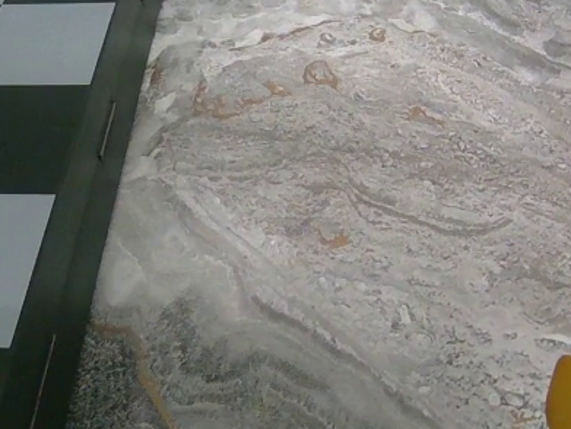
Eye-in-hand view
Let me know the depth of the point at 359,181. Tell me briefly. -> It's roughly 193 mm from the lens.
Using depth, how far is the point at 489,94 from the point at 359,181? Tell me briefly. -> My estimate is 66 mm.
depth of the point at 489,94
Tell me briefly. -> The depth is 215 mm.
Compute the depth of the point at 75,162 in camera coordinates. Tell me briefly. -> About 150 mm.
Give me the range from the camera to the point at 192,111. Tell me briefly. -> The depth is 212 mm.
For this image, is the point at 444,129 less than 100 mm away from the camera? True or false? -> false
